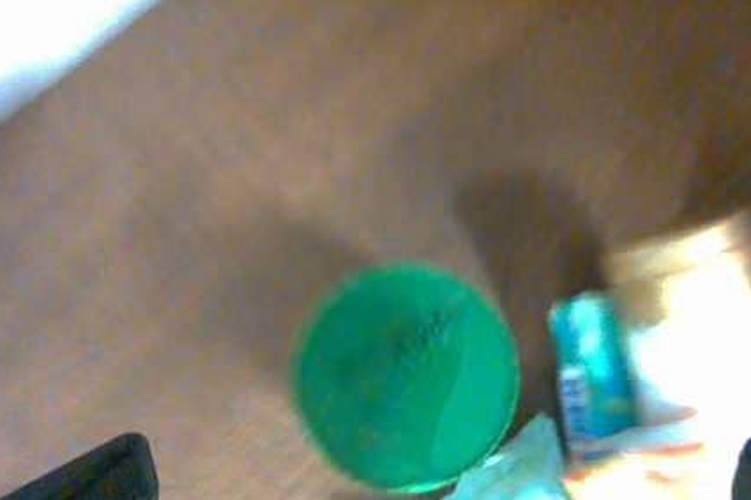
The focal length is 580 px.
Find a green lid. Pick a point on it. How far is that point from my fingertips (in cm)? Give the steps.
Where the fingertips would meet: pixel (437, 469), depth ≈ 9.5 cm
Green lid: pixel (405, 363), depth ≈ 17.5 cm
Ahead = object depth - fingertip depth = 17.5 - 9.5 = 8.0 cm
Right of the fingertips ≈ -1.0 cm
Down from the fingertips ≈ -0.3 cm
Straight-line distance = sqrt(ahead^2 + right^2 + down^2) = sqrt(8.0^2 + (-1.0)^2 + (-0.3)^2) = 8.1 cm
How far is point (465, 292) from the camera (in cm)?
18.0
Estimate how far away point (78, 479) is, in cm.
7.7
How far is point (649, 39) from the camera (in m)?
0.295
